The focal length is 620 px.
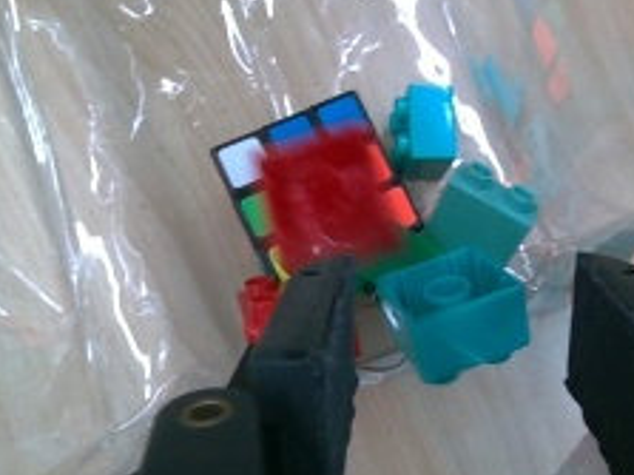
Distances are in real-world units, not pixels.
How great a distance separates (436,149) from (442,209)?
0.154 feet

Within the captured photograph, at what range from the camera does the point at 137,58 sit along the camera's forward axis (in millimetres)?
282

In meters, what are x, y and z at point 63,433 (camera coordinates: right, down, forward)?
(-0.097, 0.076, 0.254)

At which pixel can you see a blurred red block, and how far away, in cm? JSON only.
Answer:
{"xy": [319, 197], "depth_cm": 21.3}

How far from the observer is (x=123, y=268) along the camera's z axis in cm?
26.6

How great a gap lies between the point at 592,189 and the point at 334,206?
14.0cm

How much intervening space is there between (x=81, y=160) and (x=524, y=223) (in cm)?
18.3

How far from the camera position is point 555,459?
0.837 feet

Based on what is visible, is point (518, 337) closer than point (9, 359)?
Yes

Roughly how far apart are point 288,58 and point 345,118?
0.079 meters

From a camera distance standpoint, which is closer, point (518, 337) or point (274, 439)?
point (274, 439)

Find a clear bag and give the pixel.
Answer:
(66,246)

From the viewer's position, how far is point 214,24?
286mm

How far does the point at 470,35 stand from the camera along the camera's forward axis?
0.951ft

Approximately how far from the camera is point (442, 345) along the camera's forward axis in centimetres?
15.6

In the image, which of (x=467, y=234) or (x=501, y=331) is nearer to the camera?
(x=501, y=331)

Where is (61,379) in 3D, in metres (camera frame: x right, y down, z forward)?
(-0.099, 0.056, 0.258)

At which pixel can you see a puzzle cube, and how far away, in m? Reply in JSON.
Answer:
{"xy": [243, 166], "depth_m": 0.215}

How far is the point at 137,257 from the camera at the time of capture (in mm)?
267

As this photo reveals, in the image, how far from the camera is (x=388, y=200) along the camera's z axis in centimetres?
21.5
